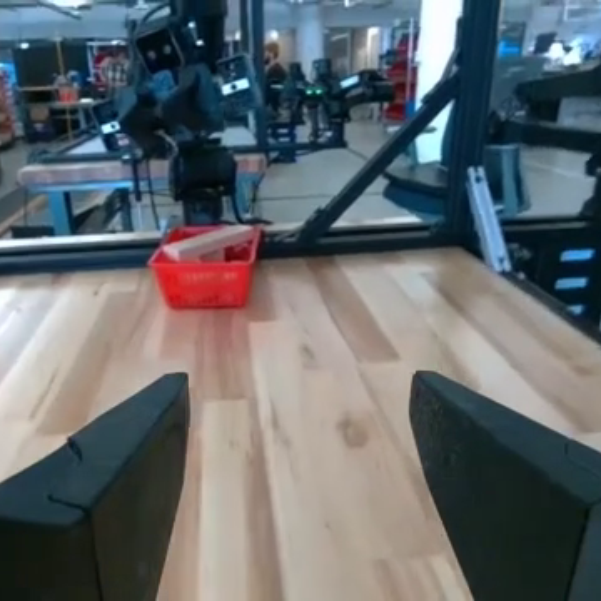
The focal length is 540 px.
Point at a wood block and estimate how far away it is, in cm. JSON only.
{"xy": [201, 244], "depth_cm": 65.2}
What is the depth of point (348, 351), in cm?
50.9
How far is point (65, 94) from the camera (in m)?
3.978
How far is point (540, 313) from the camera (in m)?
0.568
